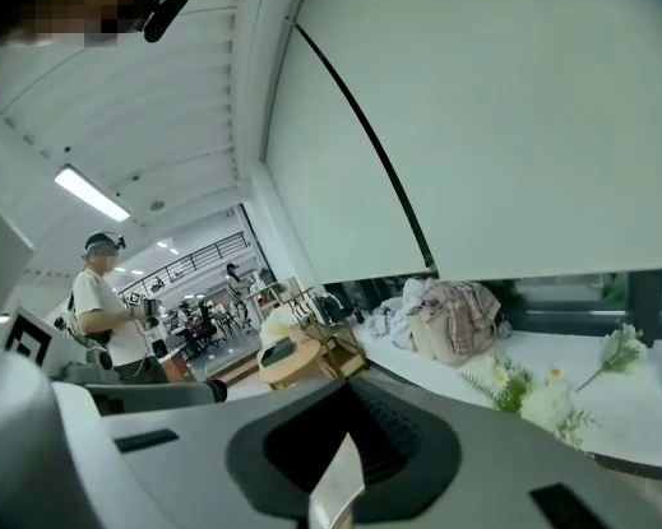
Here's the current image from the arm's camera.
the spot at (449,179) vs the spot at (392,247) farther ... the spot at (392,247)
real distance the spot at (222,138) to the spot at (217,224) ... 2.73 m
estimated depth of the spot at (222,138) ... 2.06 m
lens-to-spot at (527,256) distance ... 0.45 m
closer: the spot at (179,375) or the spot at (217,224) ... the spot at (179,375)
